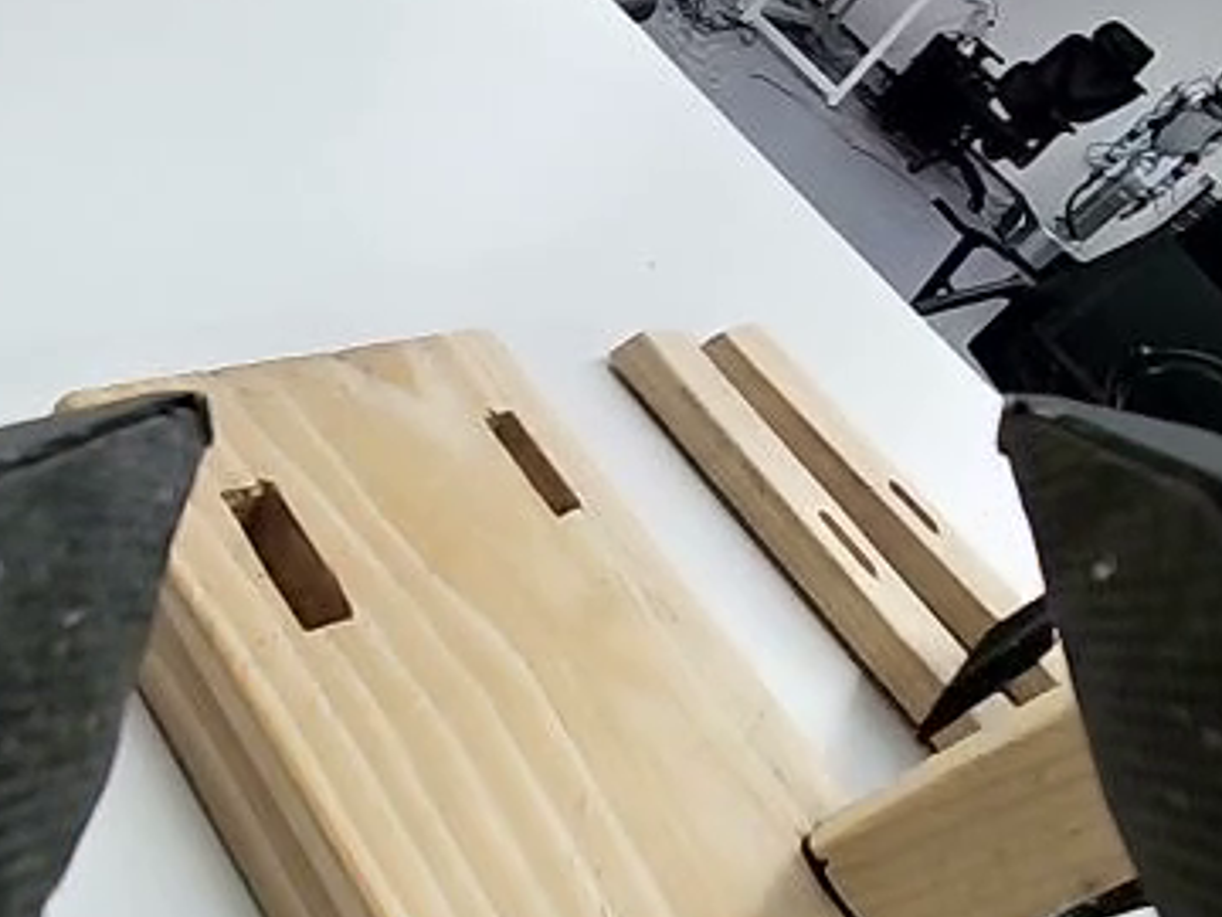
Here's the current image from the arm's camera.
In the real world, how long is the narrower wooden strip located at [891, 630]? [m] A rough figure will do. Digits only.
0.16
